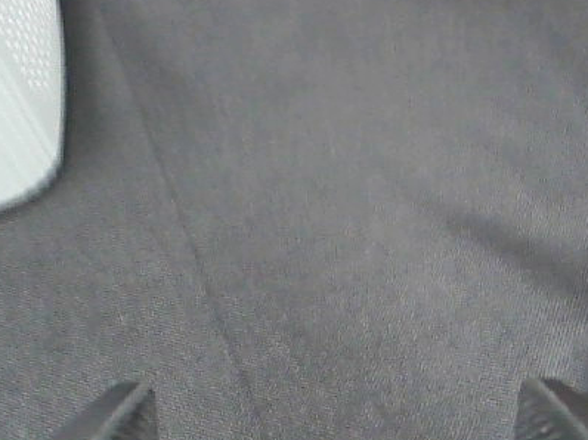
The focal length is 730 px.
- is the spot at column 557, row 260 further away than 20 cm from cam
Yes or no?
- Yes
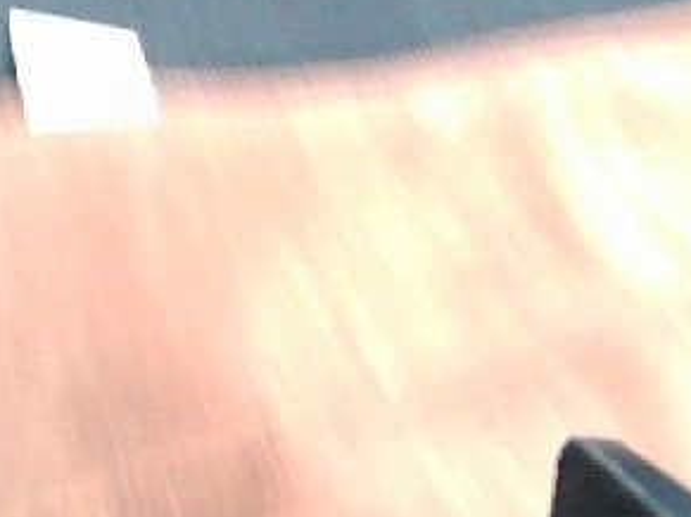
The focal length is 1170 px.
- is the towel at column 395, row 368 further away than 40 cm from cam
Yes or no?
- No
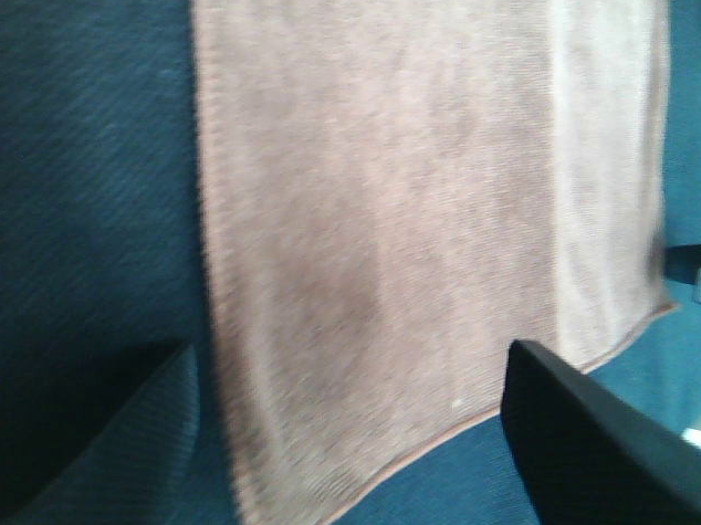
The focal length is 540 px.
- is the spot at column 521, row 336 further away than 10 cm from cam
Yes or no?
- Yes
